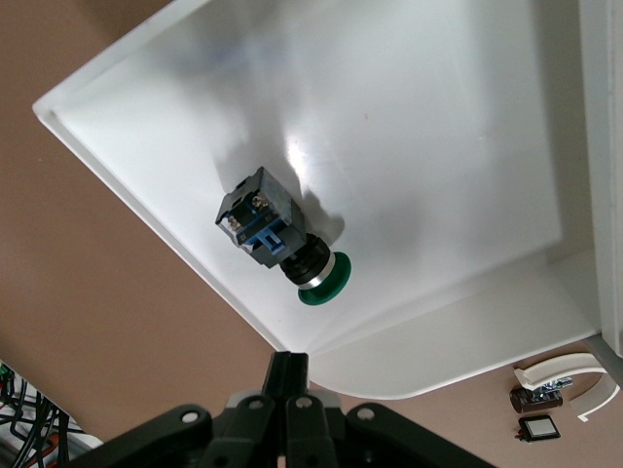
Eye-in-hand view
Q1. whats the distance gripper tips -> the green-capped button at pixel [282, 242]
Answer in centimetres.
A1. around 6.4 cm

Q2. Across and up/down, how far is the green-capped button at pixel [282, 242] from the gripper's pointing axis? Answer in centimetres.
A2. left by 0.5 cm, up by 5.2 cm

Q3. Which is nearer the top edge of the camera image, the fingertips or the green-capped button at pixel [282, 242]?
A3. the green-capped button at pixel [282, 242]

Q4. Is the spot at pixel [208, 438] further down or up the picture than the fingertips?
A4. down

